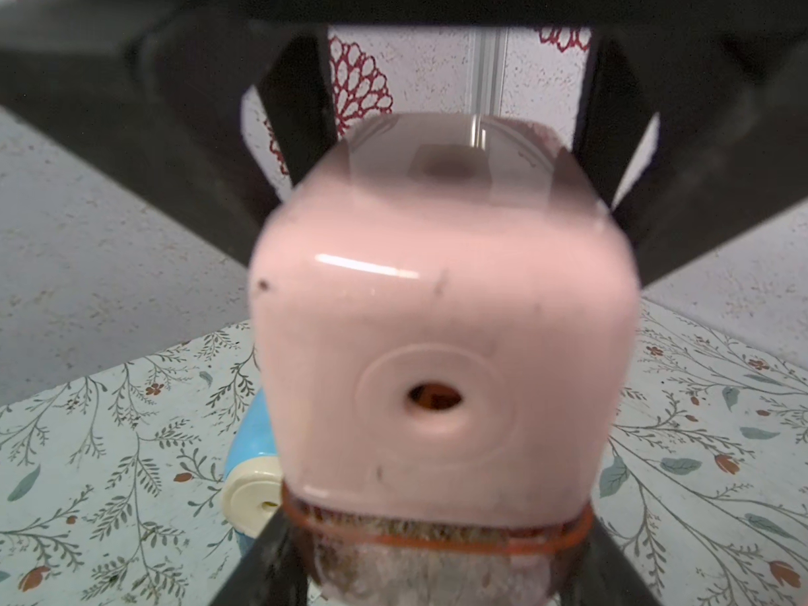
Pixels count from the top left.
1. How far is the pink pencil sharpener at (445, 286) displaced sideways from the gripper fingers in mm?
1 millimeter right
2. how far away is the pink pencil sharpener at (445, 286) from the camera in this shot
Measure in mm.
about 52 millimeters
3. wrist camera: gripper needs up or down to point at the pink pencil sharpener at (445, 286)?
up
